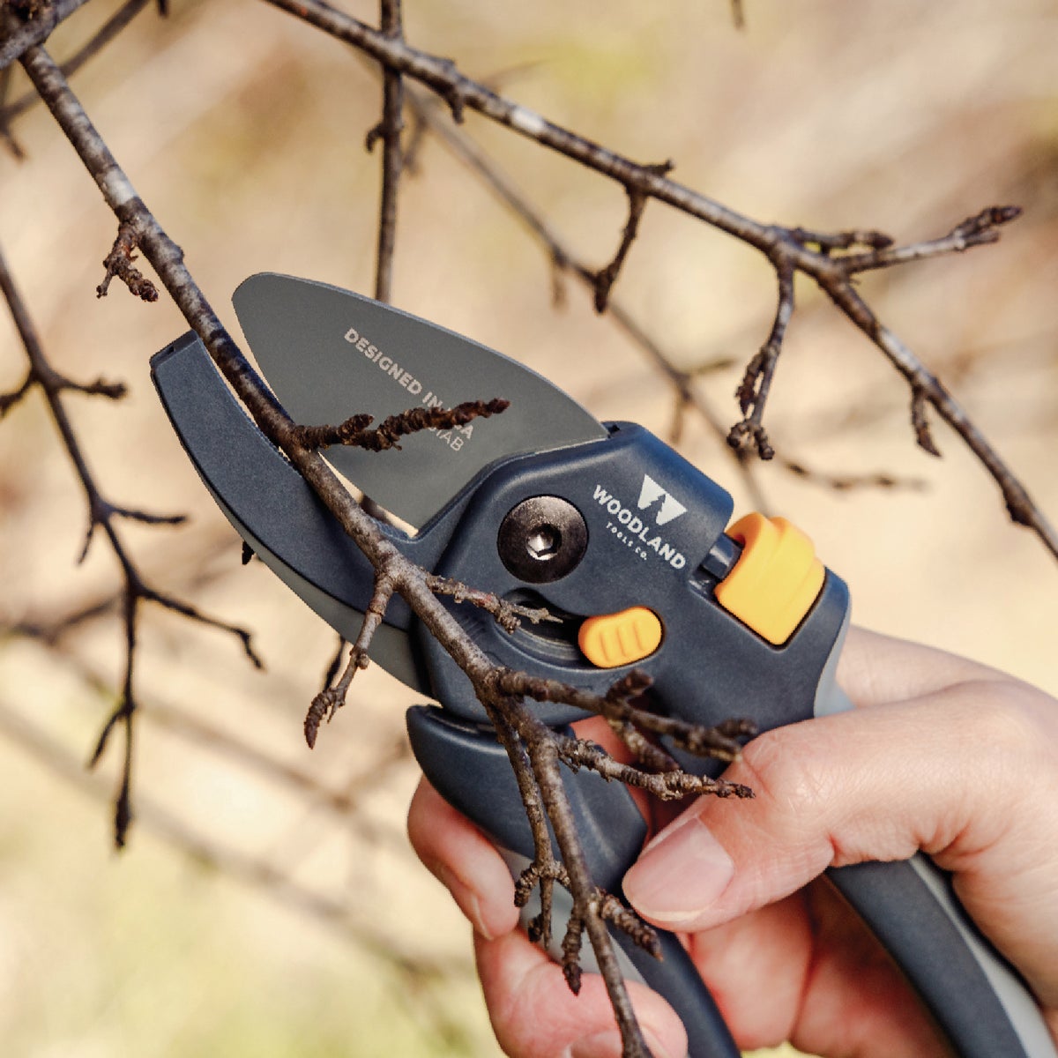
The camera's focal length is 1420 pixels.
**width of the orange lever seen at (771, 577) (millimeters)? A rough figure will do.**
Approx. 19 mm

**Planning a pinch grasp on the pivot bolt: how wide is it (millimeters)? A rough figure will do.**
Approx. 16 mm

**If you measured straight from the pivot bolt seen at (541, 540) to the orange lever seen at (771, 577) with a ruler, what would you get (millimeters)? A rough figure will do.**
Approx. 41 mm

